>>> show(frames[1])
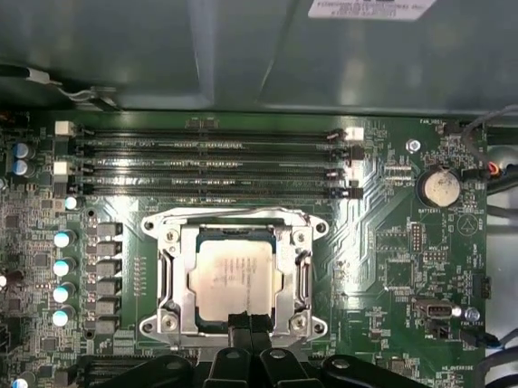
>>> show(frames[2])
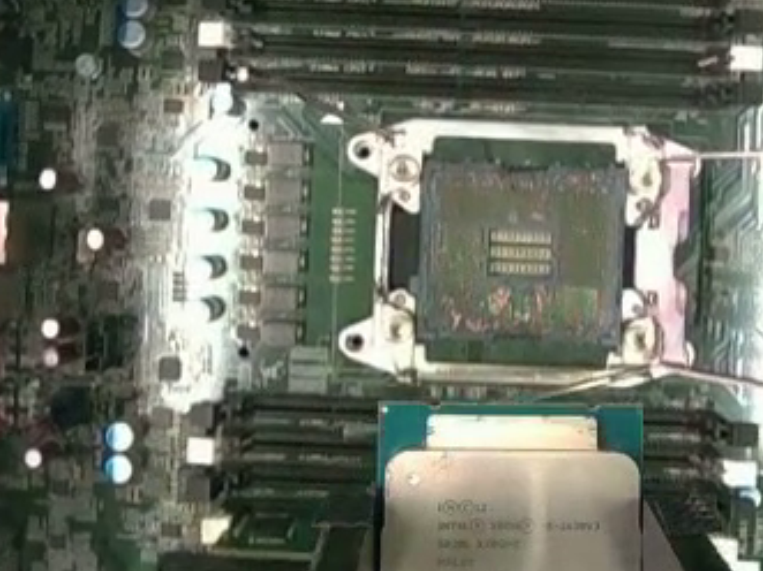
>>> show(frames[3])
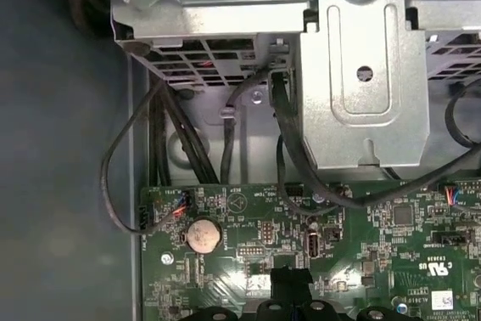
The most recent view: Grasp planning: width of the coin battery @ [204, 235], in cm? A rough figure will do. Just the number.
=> 2
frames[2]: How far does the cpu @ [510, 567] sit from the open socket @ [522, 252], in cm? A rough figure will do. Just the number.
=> 13
